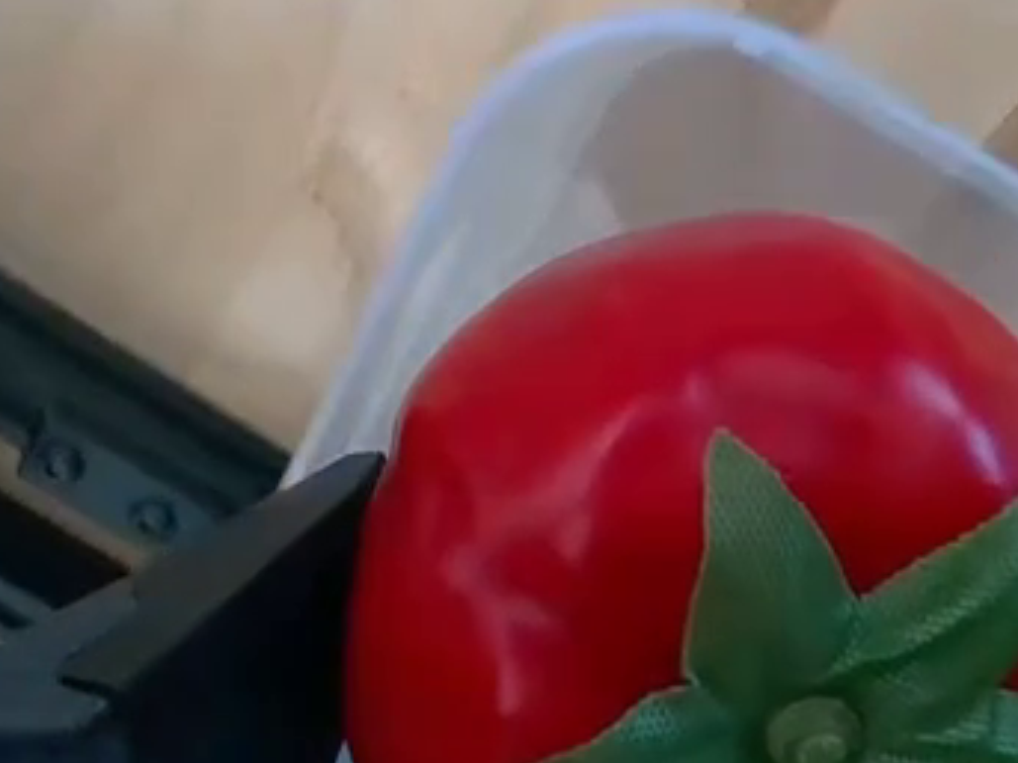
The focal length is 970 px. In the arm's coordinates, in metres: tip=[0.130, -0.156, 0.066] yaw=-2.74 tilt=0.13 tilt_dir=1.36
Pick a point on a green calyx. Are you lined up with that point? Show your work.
Green calyx: pixel (844, 743)
Going straight down, the gripper lands at: (686, 253)
Offset right in the picture: about 0.011 m
Offset up in the picture: about 0.011 m, after correcting for the viewing angle (in raw pixels, the point is below the landing spot)
Picture right, in the arm's axes = (cos(yaw), sin(yaw)) = (cos(-2.74), sin(-2.74)) = (-0.920, -0.391)
Picture up, in the arm's axes = (-sin(yaw), cos(yaw)) = (0.391, -0.920)
Move = offset right * picture right + offset up * picture up = 0.011 * (-0.920, -0.391) + 0.011 * (0.391, -0.920) = (-0.006, -0.014) m
Target = tip + move = (0.130, -0.156) + (-0.006, -0.014) = (0.124, -0.170) m
Distance to move = sqrt((-0.006)^2 + (-0.014)^2) = 0.015 m
Lined up (within 0.02 m)? 0.015 < 0.02, so yes
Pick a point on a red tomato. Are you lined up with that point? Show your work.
Red tomato: pixel (758, 325)
Going straight down, the gripper lands at: (686, 253)
Offset right in the picture: about 0.005 m
Offset up in the picture: about 0.033 m, after correcting for the viewing angle (in raw pixels, the point is below the landing spot)
Picture right, in the arm's axes = (cos(yaw), sin(yaw)) = (cos(-2.74), sin(-2.74)) = (-0.920, -0.391)
Picture up, in the arm's axes = (-sin(yaw), cos(yaw)) = (0.391, -0.920)
Move = offset right * picture right + offset up * picture up = 0.005 * (-0.920, -0.391) + 0.033 * (0.391, -0.920) = (0.008, -0.032) m
Target = tip + move = (0.130, -0.156) + (0.008, -0.032) = (0.138, -0.188) m
Distance to move = sqrt(0.008^2 + (-0.032)^2) = 0.033 m
Lined up (within 0.02 m)? 0.033 >= 0.02, so no
